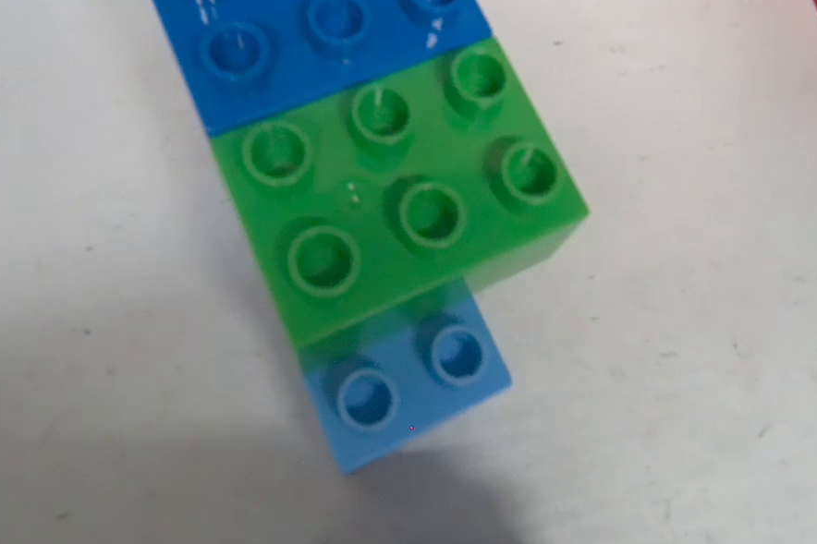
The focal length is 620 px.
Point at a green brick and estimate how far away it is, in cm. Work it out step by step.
Pixel: (400, 188)
Opposite edges: (366, 85), (438, 287)
Apparent size = sqrt((438 - 366)**2 + (287 - 85)**2) = 214 px
True size ~ 2.9 cm
Distance = focal length * true size / apparent size = 620 * 2.9 / 214 = 8.4 cm
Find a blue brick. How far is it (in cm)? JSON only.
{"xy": [314, 0], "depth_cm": 9.2}
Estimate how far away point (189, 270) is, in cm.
11.9
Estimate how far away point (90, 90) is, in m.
0.126
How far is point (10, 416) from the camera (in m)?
0.108
